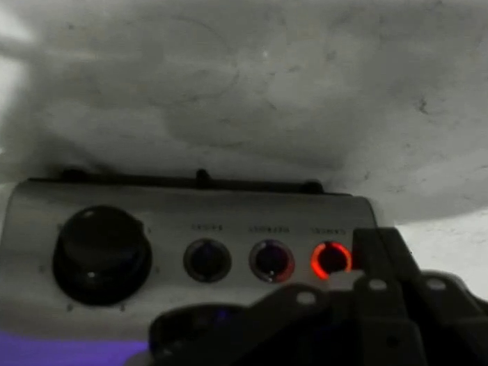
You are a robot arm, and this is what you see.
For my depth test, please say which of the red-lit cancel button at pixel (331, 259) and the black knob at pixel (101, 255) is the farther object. The red-lit cancel button.
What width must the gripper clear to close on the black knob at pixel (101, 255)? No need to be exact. 3 centimeters.
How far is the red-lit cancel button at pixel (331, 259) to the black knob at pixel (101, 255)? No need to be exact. 8 centimeters.
